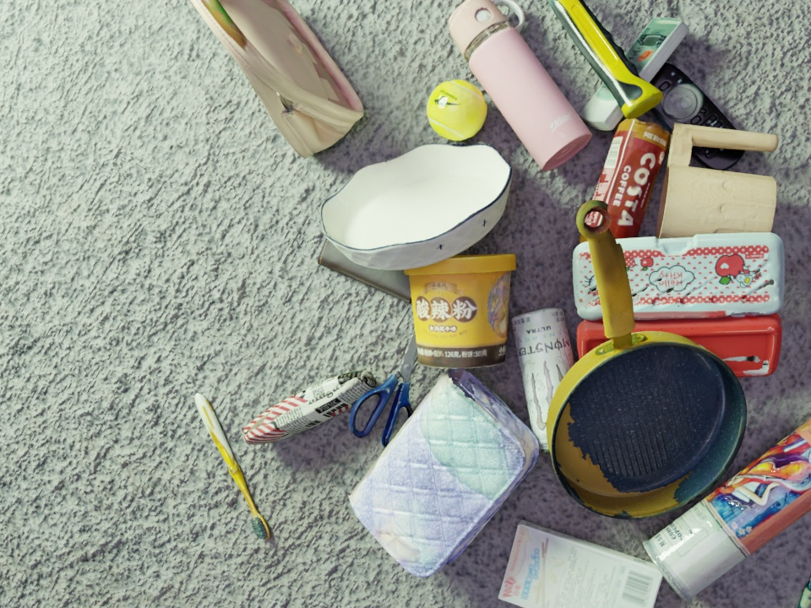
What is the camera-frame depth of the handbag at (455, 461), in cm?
81.7
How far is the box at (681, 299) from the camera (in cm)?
77.4
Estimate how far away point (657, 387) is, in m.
0.68
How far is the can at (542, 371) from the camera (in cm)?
82.0
